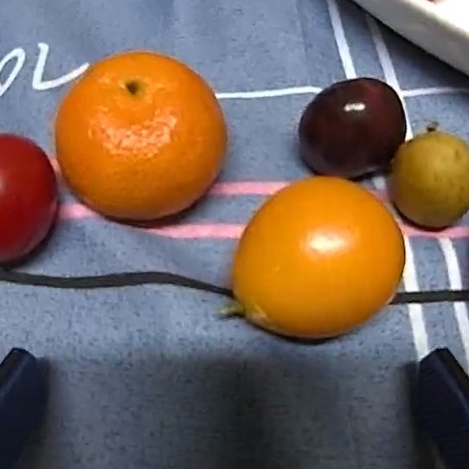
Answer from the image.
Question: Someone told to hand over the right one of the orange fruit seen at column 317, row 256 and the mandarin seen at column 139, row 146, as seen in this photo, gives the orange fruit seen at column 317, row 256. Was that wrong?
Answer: No

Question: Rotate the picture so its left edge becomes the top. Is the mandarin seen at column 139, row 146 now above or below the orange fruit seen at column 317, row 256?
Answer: Above

